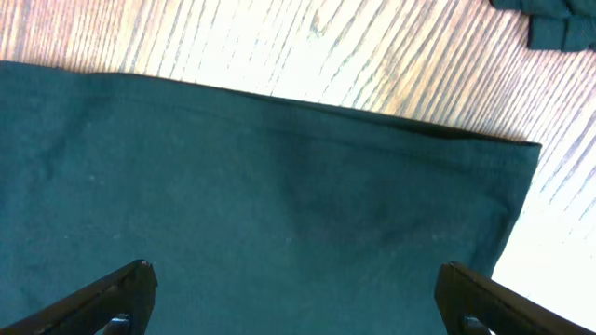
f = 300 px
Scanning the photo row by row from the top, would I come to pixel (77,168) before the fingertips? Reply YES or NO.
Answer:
YES.
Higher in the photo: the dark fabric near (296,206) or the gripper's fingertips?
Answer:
The dark fabric near (296,206).
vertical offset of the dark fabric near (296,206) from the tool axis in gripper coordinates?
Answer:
Down by 40 mm.
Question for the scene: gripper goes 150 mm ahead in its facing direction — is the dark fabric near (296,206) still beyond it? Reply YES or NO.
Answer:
NO.
